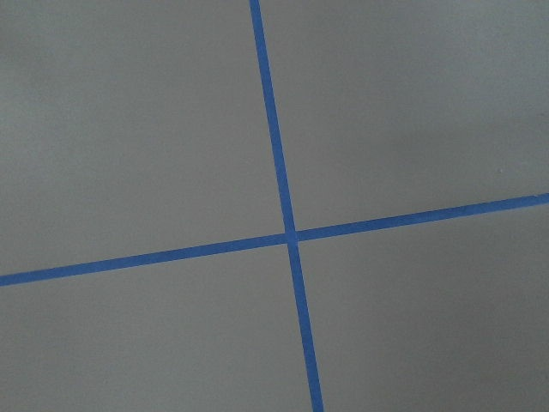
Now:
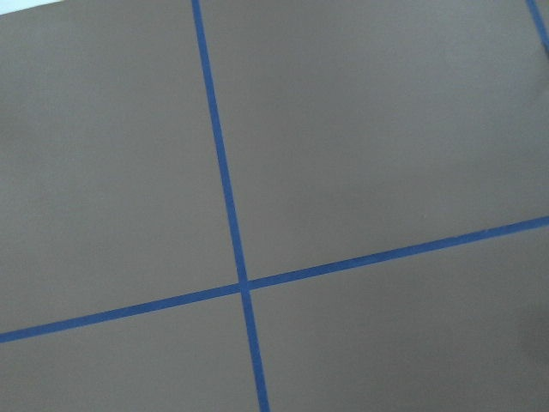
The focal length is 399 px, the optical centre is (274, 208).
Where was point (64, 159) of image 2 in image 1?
[86, 79]
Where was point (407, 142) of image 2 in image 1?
[488, 84]
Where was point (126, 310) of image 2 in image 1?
[155, 256]
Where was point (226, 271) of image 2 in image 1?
[271, 220]
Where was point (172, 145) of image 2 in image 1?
[213, 70]
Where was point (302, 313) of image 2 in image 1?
[355, 271]
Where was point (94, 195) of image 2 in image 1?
[121, 123]
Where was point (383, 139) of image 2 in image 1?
[460, 78]
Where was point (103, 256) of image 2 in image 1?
[130, 193]
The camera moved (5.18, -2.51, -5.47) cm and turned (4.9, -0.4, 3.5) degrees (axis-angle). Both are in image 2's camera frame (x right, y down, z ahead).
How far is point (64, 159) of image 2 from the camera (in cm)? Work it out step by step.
Same point in image 1: (86, 79)
Lens distortion: small
Without the rotation = (86, 79) rotated by (-4.9, 0.4, -3.5) degrees = (87, 127)
Shift in y = 127 - 159 = -32 px
Pixels from centre = 127 - 208 = -81 px
Depth = (focal length * move down - pixels from centre * move ahead) / shift = (399 * (-2.51) - (-81) * (-5.47)) / (-32) = (-1001.49 - 443.07) / (-32) = -1444.56 / (-32) = 45.1 cm
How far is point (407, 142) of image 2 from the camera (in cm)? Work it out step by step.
Same point in image 1: (488, 84)
Lens distortion: small
Without the rotation = (488, 84) rotated by (-4.9, 0.4, -3.5) degrees = (480, 108)
Shift in x = 480 - 407 = 73 px
Pixels from centre = 480 - 274 = 206 px
Depth = (focal length * move right - pixels from centre * move ahead) / shift = (399 * 5.18 - 206 * (-5.47)) / 73 = (2066.82 - (-1126.82)) / 73 = 3193.64 / 73 = 43.7 cm
